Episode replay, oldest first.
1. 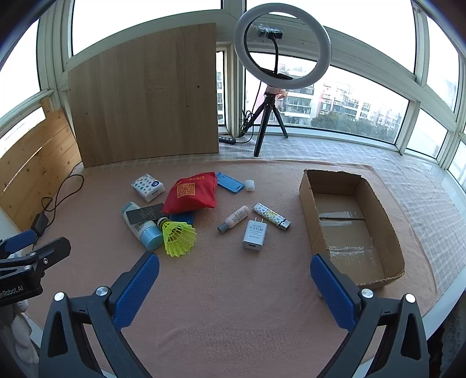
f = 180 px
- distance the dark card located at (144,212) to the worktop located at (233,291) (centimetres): 23
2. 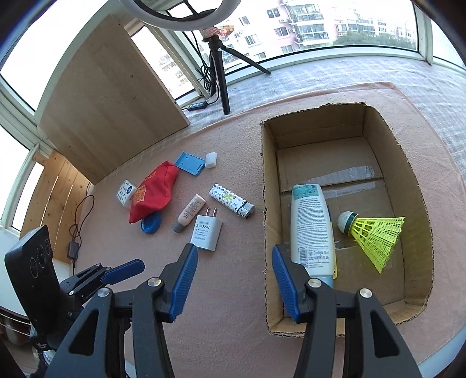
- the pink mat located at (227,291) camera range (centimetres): 22
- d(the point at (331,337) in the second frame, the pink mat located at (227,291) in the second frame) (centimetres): 20
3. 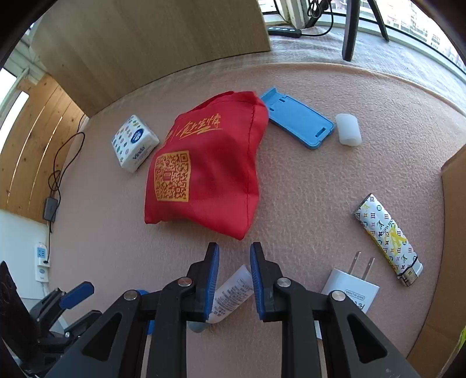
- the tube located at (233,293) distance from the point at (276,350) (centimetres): 6
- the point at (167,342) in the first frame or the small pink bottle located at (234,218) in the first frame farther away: small pink bottle located at (234,218) in the first frame
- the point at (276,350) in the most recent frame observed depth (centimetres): 10
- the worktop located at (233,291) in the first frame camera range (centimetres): 26
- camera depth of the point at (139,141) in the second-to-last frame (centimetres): 47
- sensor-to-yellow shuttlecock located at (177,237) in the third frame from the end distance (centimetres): 29
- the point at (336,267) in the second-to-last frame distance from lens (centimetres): 17
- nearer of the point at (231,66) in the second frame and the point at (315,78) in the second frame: point at (315,78) in the second frame
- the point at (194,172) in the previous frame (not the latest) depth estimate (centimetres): 34
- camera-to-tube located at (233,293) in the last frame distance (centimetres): 11
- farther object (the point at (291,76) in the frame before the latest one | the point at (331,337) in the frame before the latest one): point at (291,76) in the frame before the latest one
